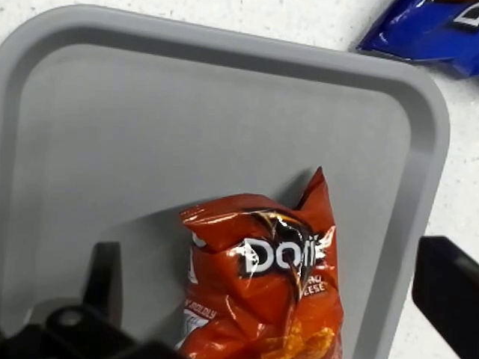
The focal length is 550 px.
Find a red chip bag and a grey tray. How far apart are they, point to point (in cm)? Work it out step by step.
Red chip bag: pixel (262, 304), depth: about 31.3 cm
Grey tray: pixel (152, 114), depth: about 33.0 cm
Offset across the image: about 12.8 cm
Depth offset = 33.0 - 31.3 = 1.7 cm
Distance = sqrt(offset across the image^2 + depth offset^2) = sqrt(12.8^2 + 1.7^2) = 12.9 cm
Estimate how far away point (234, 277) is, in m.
0.312
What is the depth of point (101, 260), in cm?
14.6
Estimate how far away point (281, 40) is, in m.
0.339
